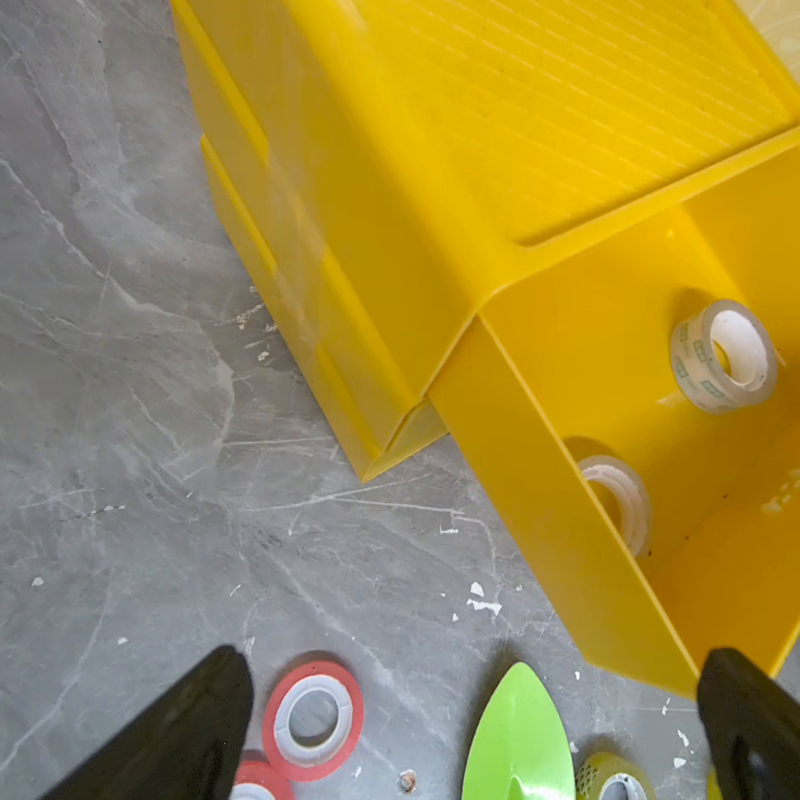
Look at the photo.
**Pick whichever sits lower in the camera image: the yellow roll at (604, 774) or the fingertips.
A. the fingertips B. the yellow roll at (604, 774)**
B.

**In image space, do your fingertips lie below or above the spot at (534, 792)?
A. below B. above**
B.

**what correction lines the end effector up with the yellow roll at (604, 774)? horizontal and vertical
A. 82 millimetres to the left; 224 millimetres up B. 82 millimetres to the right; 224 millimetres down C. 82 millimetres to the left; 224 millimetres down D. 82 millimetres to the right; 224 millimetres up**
B.

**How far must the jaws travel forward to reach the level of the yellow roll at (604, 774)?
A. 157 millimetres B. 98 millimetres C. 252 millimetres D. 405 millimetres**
B.

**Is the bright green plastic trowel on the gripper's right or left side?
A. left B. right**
B.

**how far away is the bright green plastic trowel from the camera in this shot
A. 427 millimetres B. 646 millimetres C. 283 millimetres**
C.

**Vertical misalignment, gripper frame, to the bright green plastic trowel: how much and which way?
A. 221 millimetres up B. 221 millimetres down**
B.

